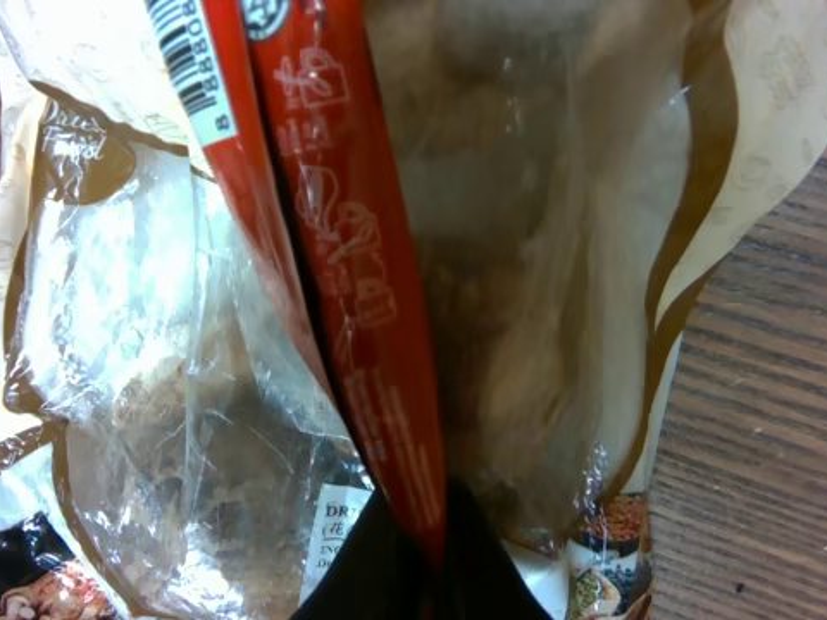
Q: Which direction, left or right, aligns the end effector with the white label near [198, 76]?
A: To line up with the white label near [198, 76], the gripper must shift left.
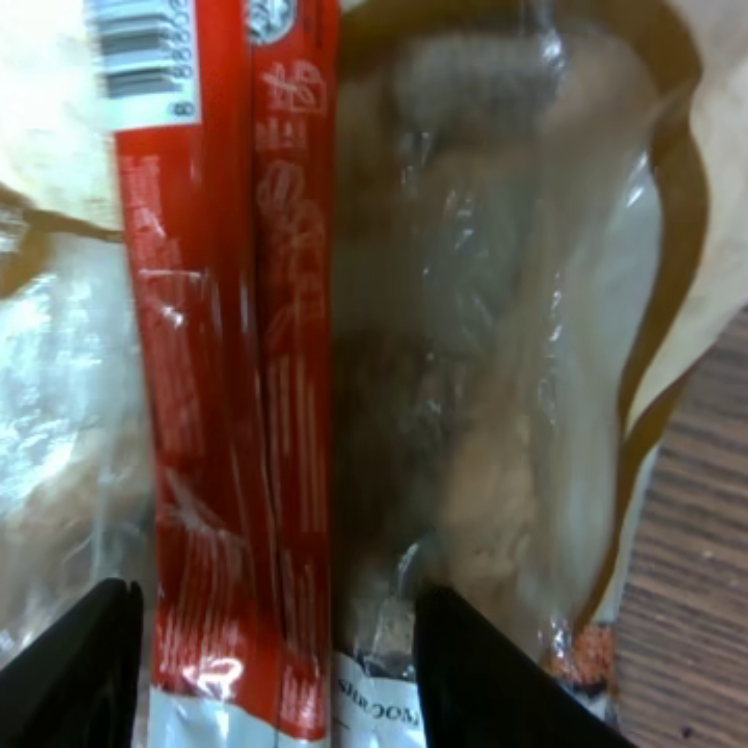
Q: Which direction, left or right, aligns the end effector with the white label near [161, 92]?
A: To line up with the white label near [161, 92], the gripper must shift left.
